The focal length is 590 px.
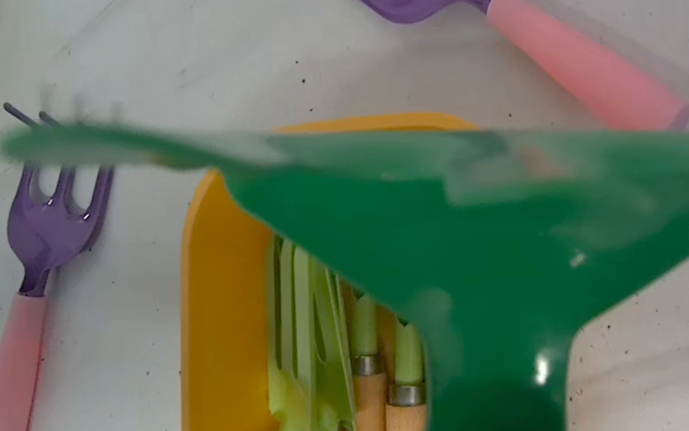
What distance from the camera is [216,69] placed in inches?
14.90

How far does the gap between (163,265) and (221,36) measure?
0.424 feet

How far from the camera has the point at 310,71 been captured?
0.343m

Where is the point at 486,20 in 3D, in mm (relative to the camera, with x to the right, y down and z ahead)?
(72, -90, 290)

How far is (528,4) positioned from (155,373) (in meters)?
0.285

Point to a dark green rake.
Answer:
(499, 224)

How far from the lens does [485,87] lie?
0.942 feet

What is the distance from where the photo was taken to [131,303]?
39.7cm

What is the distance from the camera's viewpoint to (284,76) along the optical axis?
13.88 inches

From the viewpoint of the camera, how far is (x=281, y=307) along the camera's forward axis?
297mm

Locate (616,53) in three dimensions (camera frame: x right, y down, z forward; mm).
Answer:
(124, -70, 253)

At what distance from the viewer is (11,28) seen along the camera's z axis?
1.551 ft

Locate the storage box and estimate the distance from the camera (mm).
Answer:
[212, 353], 291 mm

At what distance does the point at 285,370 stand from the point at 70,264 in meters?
0.195

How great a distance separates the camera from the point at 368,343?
0.951ft
